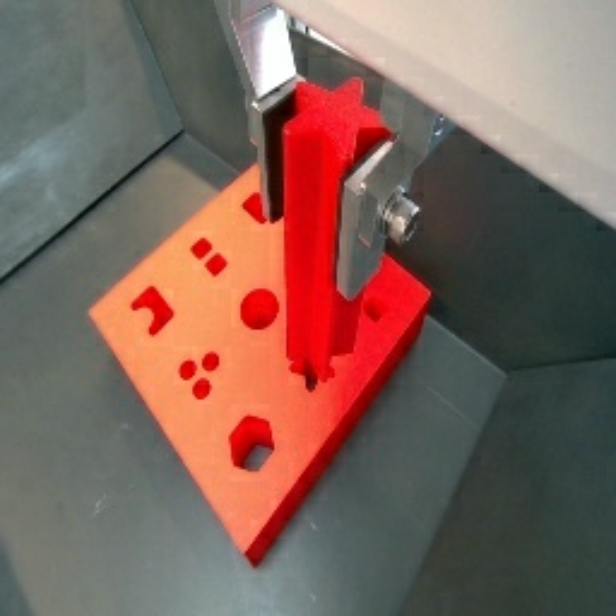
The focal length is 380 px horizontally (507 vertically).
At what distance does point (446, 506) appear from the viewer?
310 millimetres

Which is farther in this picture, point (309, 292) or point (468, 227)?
point (468, 227)

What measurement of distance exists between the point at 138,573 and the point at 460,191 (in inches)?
13.85

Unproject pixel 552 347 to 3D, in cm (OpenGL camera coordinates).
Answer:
(21.5, -2.6, -31.8)

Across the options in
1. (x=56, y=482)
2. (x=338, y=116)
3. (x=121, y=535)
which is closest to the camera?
(x=338, y=116)

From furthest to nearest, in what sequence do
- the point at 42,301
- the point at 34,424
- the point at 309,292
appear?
the point at 42,301 → the point at 34,424 → the point at 309,292

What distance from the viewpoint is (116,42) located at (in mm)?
510

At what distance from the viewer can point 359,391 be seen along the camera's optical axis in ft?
1.004

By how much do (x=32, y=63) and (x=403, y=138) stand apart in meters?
0.542

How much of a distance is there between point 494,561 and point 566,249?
0.575 ft

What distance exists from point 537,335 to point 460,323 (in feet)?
0.224

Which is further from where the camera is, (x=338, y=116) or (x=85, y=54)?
(x=85, y=54)

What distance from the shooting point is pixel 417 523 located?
306 millimetres

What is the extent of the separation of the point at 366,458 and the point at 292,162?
251 millimetres

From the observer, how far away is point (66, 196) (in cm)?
47.6

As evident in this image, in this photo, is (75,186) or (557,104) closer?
(557,104)

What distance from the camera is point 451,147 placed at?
299mm

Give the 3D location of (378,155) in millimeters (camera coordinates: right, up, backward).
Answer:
(24, 35, -113)

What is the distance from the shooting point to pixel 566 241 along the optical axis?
0.271 metres

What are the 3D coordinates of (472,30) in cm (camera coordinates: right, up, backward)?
(2.9, 3.5, -6.3)

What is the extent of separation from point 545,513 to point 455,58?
0.267 m

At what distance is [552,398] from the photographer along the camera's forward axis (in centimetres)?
30.3

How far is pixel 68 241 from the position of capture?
1.533 ft
